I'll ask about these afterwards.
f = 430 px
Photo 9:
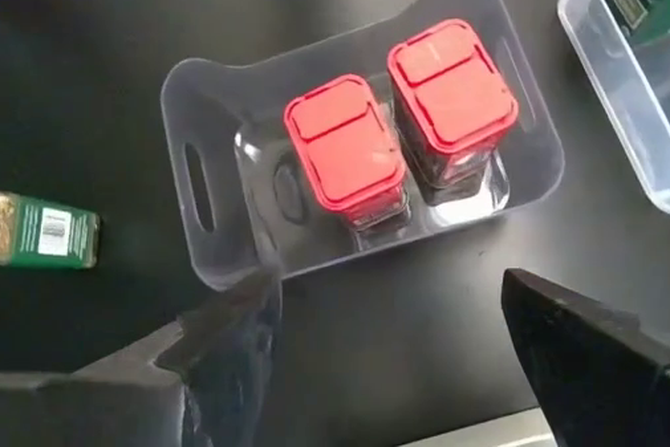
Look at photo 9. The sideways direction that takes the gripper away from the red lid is left.
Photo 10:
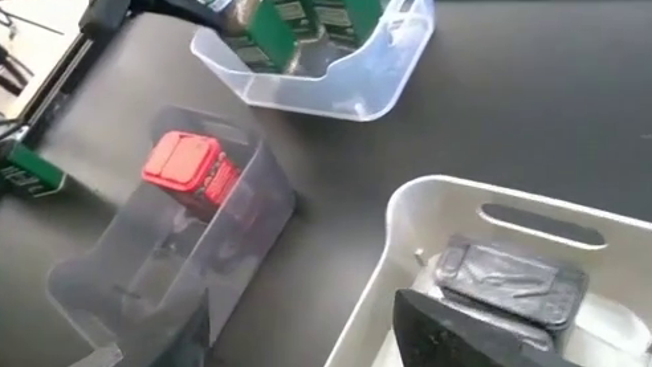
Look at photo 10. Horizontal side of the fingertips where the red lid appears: left
